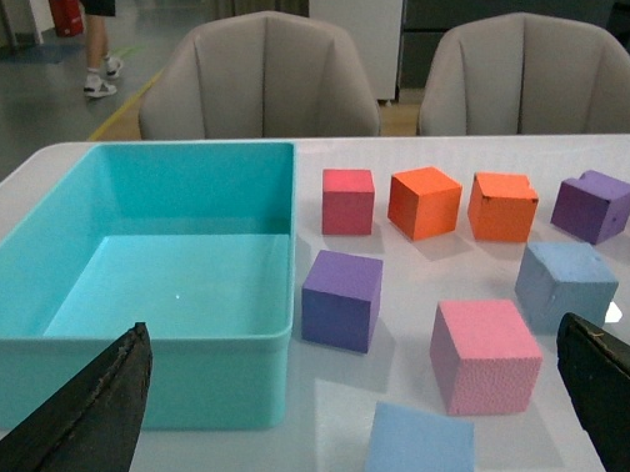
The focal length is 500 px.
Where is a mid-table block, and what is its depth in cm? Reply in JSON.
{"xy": [566, 286], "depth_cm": 41.9}
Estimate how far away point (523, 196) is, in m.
0.55
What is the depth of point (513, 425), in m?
0.37
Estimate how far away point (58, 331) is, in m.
0.46
